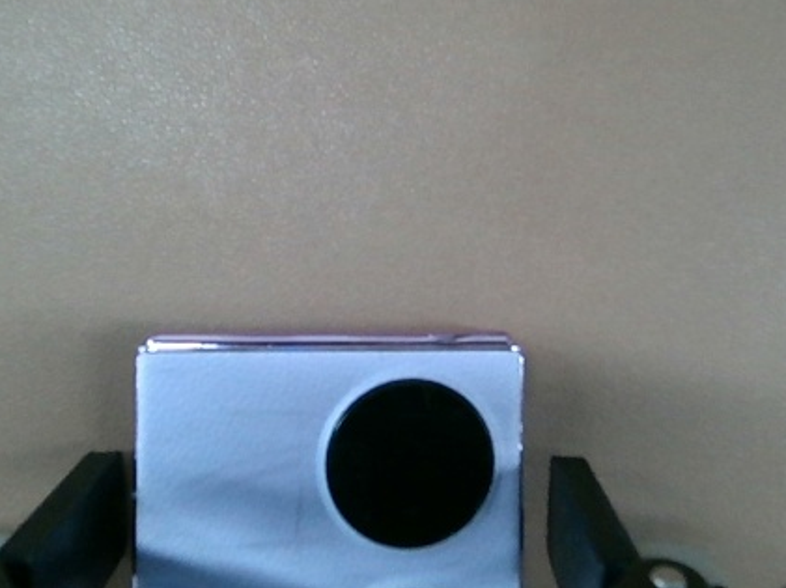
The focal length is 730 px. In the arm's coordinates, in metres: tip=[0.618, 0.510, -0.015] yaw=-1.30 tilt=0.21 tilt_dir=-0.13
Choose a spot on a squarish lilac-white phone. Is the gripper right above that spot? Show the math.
Squarish lilac-white phone: pixel (238, 469)
Where the gripper would land: (343, 474)
Offset right in the picture ≈ -0.020 m
Offset up in the picture ≈ 0.010 m
Picture right, in the arm's axes = (cos(yaw), sin(yaw)) = (cos(-1.30), sin(-1.30)) = (0.267, -0.964)
Picture up, in the arm's axes = (-sin(yaw), cos(yaw)) = (0.964, 0.267)
Move = offset right × picture right + offset up × picture up = -0.020 × (0.267, -0.964) + 0.010 × (0.964, 0.267) = (0.004, 0.022) m
New position = tip + move = (0.618, 0.510) + (0.004, 0.022) = (0.622, 0.532) m
Distance to move = √(0.004² + 0.022²) = 0.022 m
Lined up (within 0.02 m)? 0.022 ≥ 0.02, so no
